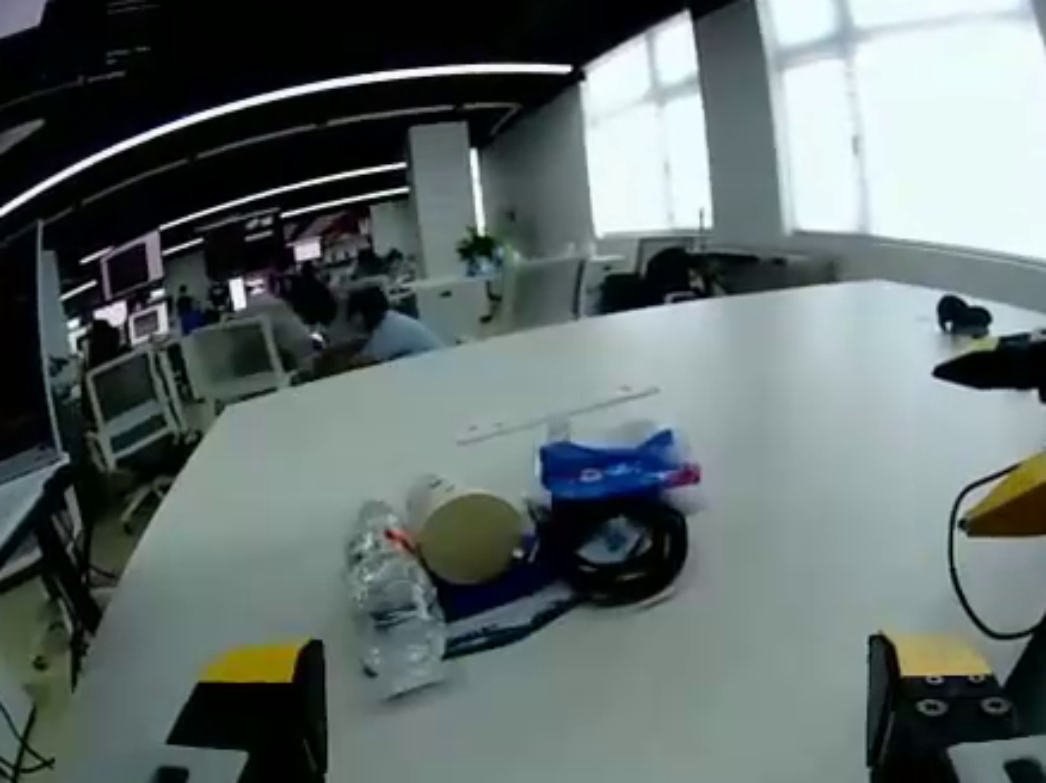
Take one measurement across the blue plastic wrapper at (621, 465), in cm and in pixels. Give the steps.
Actual size ~ 12.4 cm
Edges: (540, 475), (683, 459)
Size in pixels = sqrt((683 - 540)**2 + (475 - 459)**2) = 144 px
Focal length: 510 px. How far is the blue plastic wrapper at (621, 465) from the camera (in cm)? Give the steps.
Distance = focal length * actual size / size in pixels = 510 * 12.4 / 144 = 43.9 cm
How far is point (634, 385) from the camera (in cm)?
75.7
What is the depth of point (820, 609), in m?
0.29
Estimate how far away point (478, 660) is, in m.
0.29
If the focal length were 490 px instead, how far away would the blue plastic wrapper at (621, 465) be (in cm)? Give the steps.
Distance = focal length * actual size / size in pixels = 490 * 12.4 / 144 = 42.2 cm
